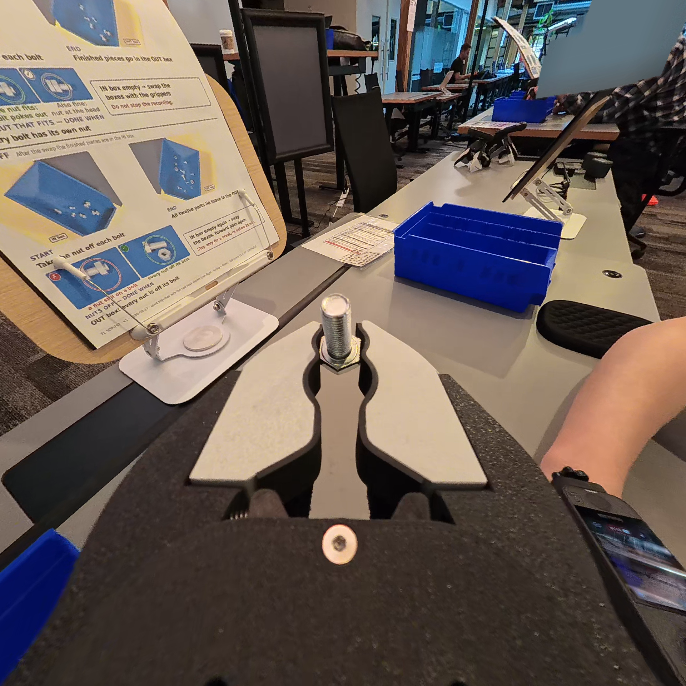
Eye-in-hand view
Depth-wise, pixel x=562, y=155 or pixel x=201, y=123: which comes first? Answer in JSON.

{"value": "pixel x=201, y=123"}

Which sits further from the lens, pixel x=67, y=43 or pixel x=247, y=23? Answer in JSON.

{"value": "pixel x=247, y=23"}

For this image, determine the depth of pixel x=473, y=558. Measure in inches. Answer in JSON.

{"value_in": 1.9}

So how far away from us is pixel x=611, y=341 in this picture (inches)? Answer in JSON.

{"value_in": 17.6}

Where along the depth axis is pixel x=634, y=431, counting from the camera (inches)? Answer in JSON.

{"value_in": 10.8}

